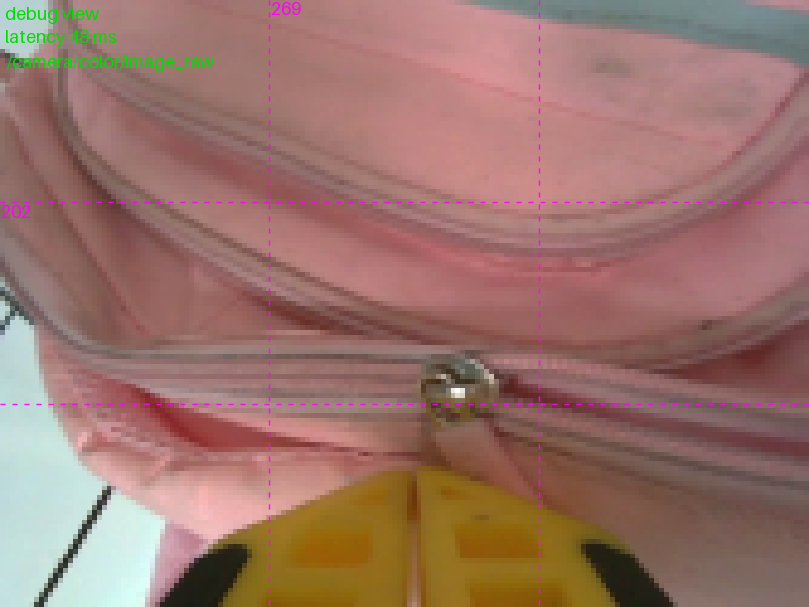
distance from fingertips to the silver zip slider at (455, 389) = 1 in
